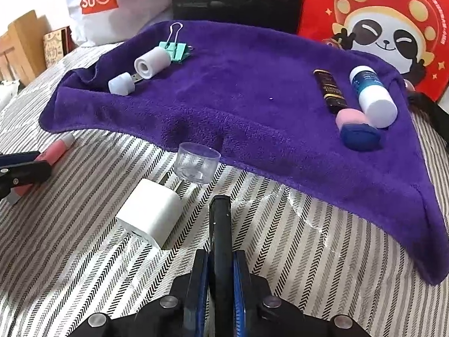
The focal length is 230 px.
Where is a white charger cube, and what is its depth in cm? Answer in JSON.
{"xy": [151, 215], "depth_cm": 11.7}
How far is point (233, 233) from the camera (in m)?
0.14
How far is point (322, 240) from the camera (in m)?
0.13
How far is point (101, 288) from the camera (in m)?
0.12
